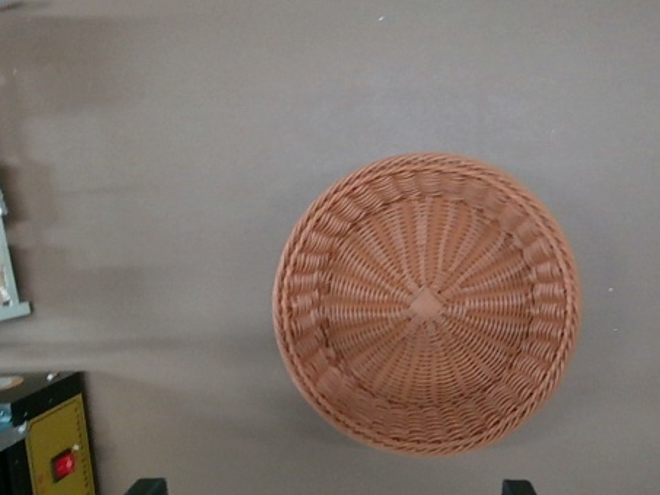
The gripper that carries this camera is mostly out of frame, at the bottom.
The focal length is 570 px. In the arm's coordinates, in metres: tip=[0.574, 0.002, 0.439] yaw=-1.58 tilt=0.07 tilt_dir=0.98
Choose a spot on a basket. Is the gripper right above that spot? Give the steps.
Basket: pixel (426, 305)
Where the gripper would land: (393, 305)
Gap right in the picture: about 0.035 m
Gap up in the picture: about 0.000 m
Picture right, in the arm's axes = (cos(yaw), sin(yaw)) = (cos(-1.58), sin(-1.58)) = (-0.009, -1.000)
Picture up, in the arm's axes = (-sin(yaw), cos(yaw)) = (1.000, -0.009)
Move = gap right * picture right + gap up * picture up = 0.035 * (-0.009, -1.000) + 0.000 * (1.000, -0.009) = (0.000, -0.035) m
Target = tip + move = (0.574, 0.002) + (0.000, -0.035) = (0.574, -0.033) m
Distance to move = sqrt(0.000^2 + (-0.035)^2) = 0.035 m
Lined up (within 0.02 m)? 0.035 >= 0.02, so no
